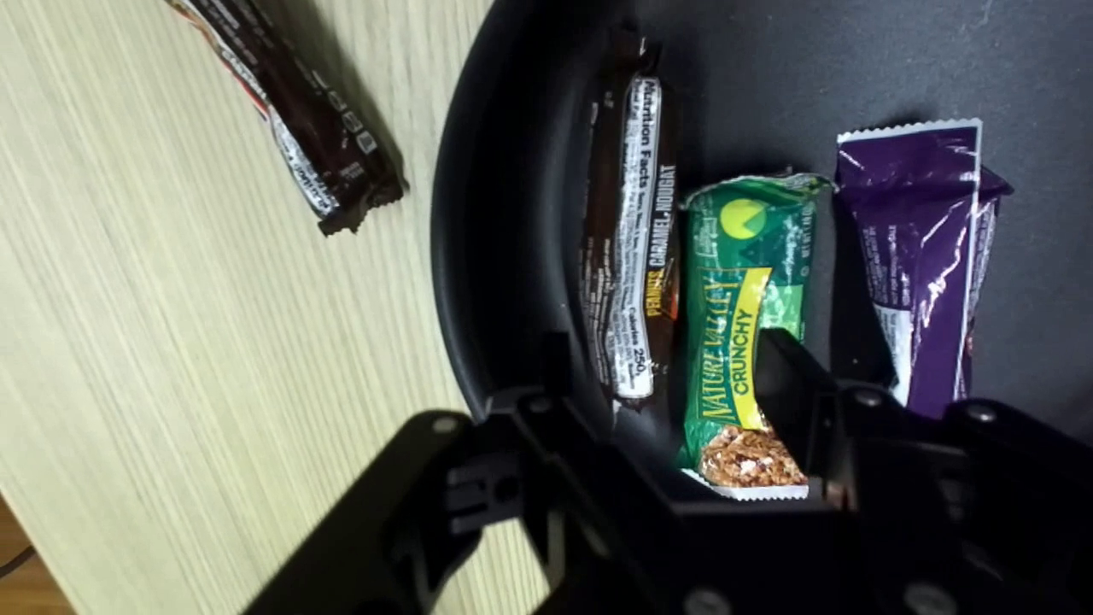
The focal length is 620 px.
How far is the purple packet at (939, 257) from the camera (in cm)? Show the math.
Real size ~ 8.2 cm
Opposite edges: (902, 125), (969, 362)
Size in pixels = sqrt((969 - 902)**2 + (362 - 125)**2) = 246 px
Distance = focal length * real size / size in pixels = 620 * 8.2 / 246 = 20.7 cm
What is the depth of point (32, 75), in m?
0.25
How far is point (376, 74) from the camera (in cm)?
23.2
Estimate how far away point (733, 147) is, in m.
0.22
